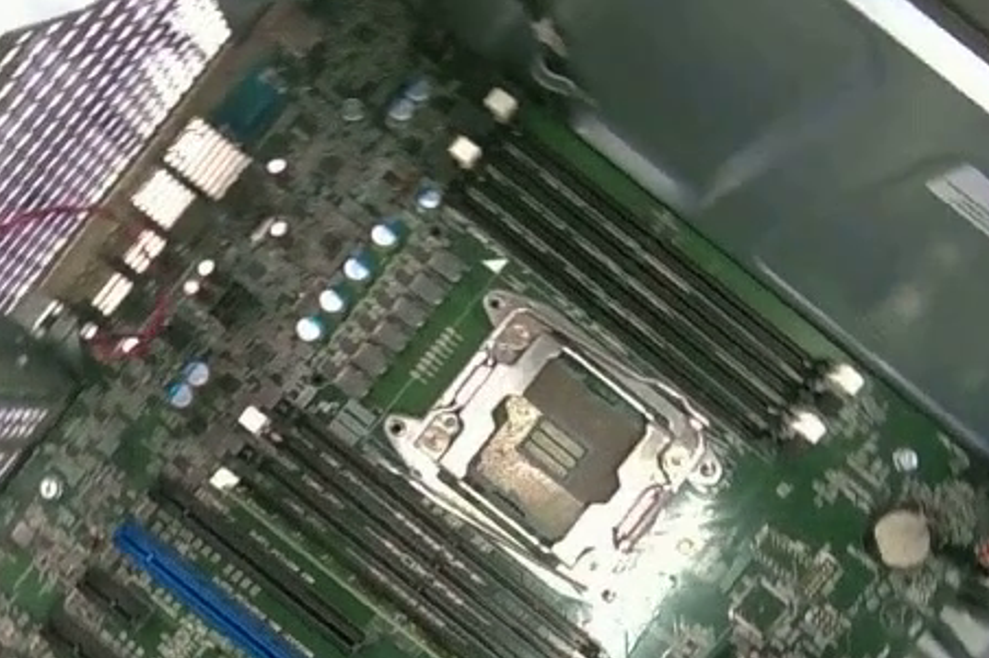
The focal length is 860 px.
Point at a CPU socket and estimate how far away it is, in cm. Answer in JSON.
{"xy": [554, 447], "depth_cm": 30.0}
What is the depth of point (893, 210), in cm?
21.6
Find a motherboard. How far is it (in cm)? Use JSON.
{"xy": [434, 429], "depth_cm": 29.7}
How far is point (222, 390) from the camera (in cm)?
30.3
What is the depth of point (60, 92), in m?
0.21
